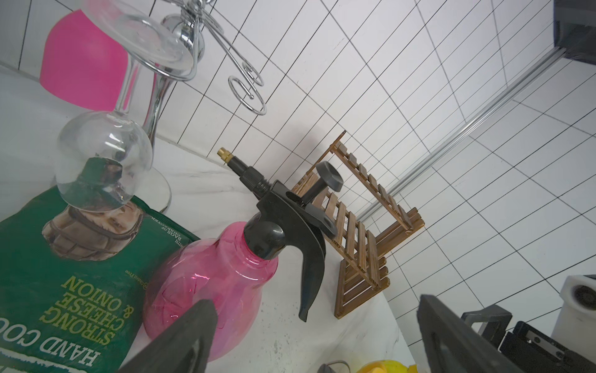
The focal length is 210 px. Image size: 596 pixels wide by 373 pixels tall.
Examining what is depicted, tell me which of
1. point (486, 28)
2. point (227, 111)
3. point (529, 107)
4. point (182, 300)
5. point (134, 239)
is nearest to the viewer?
point (182, 300)

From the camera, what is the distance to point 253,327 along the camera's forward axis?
1.220 ft

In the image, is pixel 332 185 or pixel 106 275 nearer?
pixel 332 185

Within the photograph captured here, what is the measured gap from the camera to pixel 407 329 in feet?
2.402

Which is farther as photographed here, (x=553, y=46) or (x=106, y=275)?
(x=553, y=46)

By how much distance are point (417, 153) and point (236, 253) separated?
0.879 m

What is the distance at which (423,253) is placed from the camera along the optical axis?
780 millimetres

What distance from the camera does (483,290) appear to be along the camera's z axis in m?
0.635

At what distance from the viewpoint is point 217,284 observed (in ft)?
0.748

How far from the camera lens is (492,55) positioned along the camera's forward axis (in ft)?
2.223

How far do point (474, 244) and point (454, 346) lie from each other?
803 mm

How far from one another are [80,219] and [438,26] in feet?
2.644

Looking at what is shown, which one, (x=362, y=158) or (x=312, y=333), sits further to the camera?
(x=362, y=158)

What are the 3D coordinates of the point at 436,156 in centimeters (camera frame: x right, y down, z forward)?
(53.2, -12.2, 87.3)

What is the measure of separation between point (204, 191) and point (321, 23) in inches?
17.33

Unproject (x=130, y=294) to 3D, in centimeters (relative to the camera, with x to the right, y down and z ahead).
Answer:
(-21.2, 11.9, 24.7)

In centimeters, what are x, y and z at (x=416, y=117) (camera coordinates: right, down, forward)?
(39.4, -23.7, 76.4)

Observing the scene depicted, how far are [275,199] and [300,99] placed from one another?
0.423 meters

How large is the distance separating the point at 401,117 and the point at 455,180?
31.6 centimetres

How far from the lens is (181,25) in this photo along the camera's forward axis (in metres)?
0.228

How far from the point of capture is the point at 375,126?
72.4 cm

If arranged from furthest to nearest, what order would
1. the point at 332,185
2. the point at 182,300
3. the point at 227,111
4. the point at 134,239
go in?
the point at 227,111
the point at 134,239
the point at 182,300
the point at 332,185

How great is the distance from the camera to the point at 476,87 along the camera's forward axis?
0.759m
